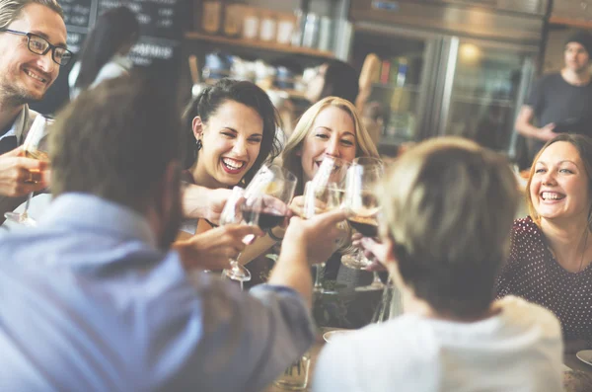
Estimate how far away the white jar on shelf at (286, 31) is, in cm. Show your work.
Endpoints: (285, 19), (285, 44)
Actual size ≈ 18.9 cm
Size in the image = 44 - 19 = 25 px
Focal length ≈ 680 px
Depth = focal length × actual size / size in the image = 680 × 18.9 / 25 = 514.1 cm
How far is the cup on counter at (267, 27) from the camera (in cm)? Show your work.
Endpoints: (268, 15), (266, 41)
Actual size ≈ 20.1 cm
Size in the image = √((268 - 266)² + (41 - 15)²) = 26 px
Depth = focal length × actual size / size in the image = 680 × 20.1 / 26 = 525.7 cm
